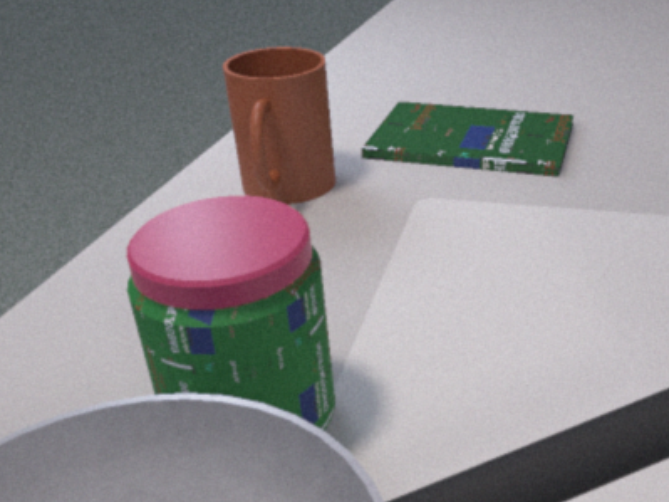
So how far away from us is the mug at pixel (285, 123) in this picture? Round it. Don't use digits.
sixty-one centimetres

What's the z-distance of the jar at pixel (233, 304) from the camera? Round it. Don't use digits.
thirty-five centimetres

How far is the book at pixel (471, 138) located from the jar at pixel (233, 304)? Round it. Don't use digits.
forty-two centimetres

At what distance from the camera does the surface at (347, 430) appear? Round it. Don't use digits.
forty-two centimetres

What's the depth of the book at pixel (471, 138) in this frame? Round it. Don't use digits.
seventy-one centimetres

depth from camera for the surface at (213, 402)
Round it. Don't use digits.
thirty centimetres

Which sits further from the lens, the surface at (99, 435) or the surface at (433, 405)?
the surface at (433, 405)

